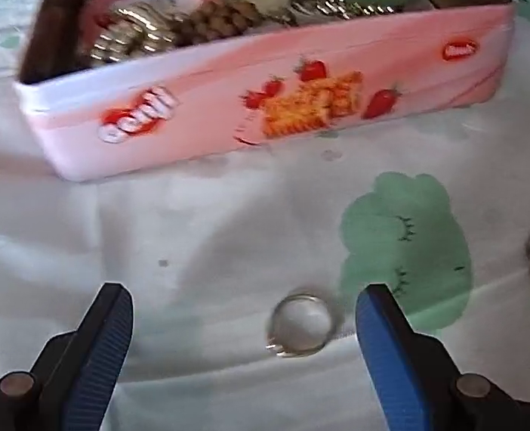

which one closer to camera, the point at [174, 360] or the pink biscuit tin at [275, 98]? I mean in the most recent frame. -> the point at [174, 360]
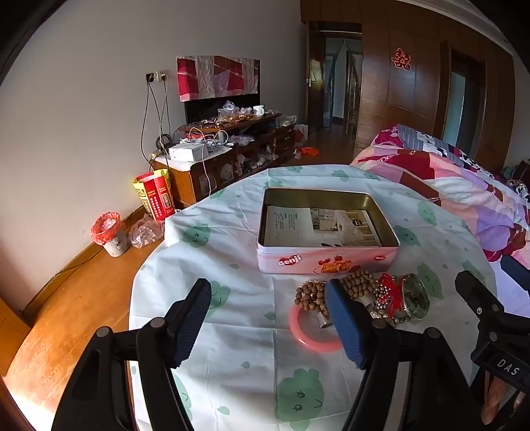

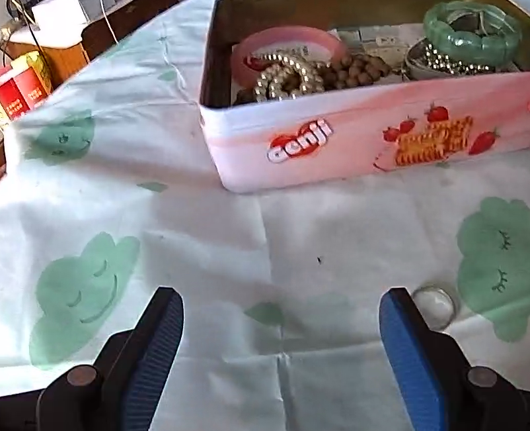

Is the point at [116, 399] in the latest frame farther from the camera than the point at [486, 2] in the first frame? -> no
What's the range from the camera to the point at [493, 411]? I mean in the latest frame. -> 6cm
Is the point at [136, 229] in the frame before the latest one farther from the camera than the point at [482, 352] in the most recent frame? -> yes
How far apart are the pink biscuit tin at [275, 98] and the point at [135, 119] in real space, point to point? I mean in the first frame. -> 5cm
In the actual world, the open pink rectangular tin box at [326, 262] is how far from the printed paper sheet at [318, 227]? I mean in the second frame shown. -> 10cm
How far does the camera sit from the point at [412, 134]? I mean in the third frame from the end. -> 17cm
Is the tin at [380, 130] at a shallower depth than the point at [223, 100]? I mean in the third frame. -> yes
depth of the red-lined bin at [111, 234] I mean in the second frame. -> 93cm
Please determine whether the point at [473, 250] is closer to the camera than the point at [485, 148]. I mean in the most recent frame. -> yes
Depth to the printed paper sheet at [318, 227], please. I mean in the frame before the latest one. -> 33cm
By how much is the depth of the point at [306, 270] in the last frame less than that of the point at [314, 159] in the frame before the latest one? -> 206cm
